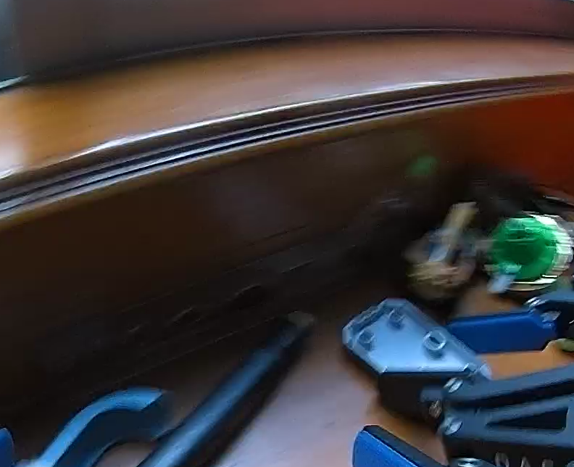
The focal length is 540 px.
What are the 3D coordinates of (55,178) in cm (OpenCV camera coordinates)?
(-7.8, -2.0, 17.4)

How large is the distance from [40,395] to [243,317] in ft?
0.328

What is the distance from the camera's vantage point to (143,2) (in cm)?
25.9

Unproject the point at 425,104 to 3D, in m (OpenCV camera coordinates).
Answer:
(0.075, -0.069, 0.280)

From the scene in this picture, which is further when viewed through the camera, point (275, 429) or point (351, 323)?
point (351, 323)

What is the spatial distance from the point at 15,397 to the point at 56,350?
28 mm

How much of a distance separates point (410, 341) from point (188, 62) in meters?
0.179

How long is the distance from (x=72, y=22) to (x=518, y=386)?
24.6 centimetres

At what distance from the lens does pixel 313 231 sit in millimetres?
263

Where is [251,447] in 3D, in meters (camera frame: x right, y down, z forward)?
(-0.012, 0.083, 0.200)

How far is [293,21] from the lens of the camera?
1.082 feet

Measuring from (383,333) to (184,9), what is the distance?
19.7 cm

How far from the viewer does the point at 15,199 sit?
0.540ft

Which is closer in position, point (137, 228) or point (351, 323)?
point (137, 228)

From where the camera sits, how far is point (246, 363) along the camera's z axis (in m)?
0.222

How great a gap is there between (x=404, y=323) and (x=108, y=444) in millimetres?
144

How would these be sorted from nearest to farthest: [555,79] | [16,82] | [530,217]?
[16,82] → [530,217] → [555,79]

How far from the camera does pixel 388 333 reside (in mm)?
247

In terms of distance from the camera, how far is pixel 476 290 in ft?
0.985

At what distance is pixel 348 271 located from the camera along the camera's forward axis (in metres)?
0.293

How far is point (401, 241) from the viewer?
1.027 ft

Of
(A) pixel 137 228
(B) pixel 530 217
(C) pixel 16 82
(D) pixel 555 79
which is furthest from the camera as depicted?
(D) pixel 555 79

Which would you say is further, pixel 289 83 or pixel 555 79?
pixel 555 79
